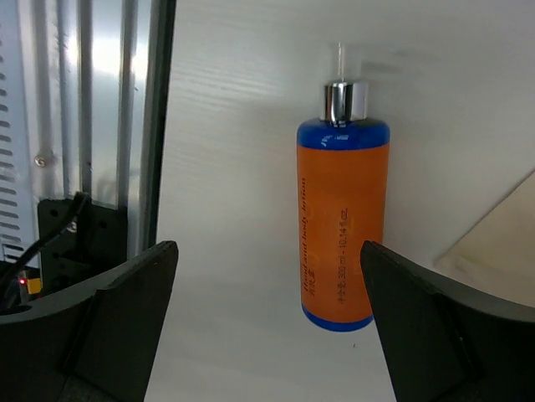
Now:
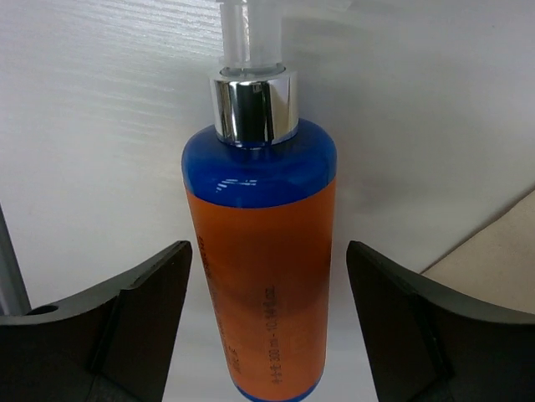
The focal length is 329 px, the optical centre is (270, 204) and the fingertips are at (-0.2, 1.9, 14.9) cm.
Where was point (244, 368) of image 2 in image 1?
[318, 287]
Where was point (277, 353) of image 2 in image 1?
[344, 270]
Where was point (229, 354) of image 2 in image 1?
[307, 279]
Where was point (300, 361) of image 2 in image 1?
[360, 284]
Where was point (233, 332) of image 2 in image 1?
[314, 252]
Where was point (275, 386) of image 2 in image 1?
[339, 305]
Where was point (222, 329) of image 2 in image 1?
[305, 254]
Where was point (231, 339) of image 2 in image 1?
[312, 260]
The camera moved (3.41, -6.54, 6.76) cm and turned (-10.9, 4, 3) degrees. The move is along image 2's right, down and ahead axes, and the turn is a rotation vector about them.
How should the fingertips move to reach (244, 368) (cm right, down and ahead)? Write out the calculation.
Match in image 1: (318, 287)
Lens distortion: small
With the camera's turn undone = (318, 287) rotated by (10.9, -4, -3) degrees = (296, 220)
Shift in y = 220 - 368 = -148 px
Pixels from centre = 220 - 204 = 16 px
Depth = (focal length × move down - pixels from centre × move ahead) / shift = (329 × (-6.54) - 16 × 6.76) / (-148) = (-2151.66 - 108.16) / (-148) = -2259.82 / (-148) = 15.3 cm
Right of the camera = (x - centre x) × depth / focal length = (244 - 270) × 15.3 / 329 = -1.2 cm
Down from the camera = (y - centre y) × depth / focal length = (368 - 204) × 15.3 / 329 = 7.6 cm
Offset = (right, down, depth) - fingertips = (-1.2, 7.6, 15.3) - (-0.2, 1.9, 14.9) = (-1.0, 5.7, 0.4) cm
Is that point where the fingertips would close? no
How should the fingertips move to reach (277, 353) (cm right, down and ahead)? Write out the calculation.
Match in image 1: (344, 270)
Lens distortion: small
With the camera's turn undone = (344, 270) rotated by (10.9, -4, -3) degrees = (321, 203)
Shift in y = 203 - 353 = -150 px
Pixels from centre = 203 - 204 = -1 px
Depth = (focal length × move down - pixels from centre × move ahead) / shift = (329 × (-6.54) - (-1) × 6.76) / (-150) = (-2151.66 - (-6.76)) / (-150) = -2144.9 / (-150) = 14.3 cm
Right of the camera = (x - centre x) × depth / focal length = (277 - 270) × 14.3 / 329 = 0.3 cm
Down from the camera = (y - centre y) × depth / focal length = (353 - 204) × 14.3 / 329 = 6.5 cm
Offset = (right, down, depth) - fingertips = (0.3, 6.5, 14.3) - (-0.2, 1.9, 14.9) = (0.5, 4.6, -0.6) cm
Is that point where the fingertips would close? no
